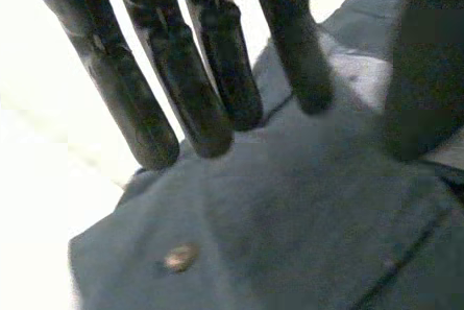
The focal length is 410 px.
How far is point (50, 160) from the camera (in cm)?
44.4
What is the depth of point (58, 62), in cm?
46.5
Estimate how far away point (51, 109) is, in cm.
47.6
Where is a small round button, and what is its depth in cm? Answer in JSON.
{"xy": [180, 257], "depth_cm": 19.8}
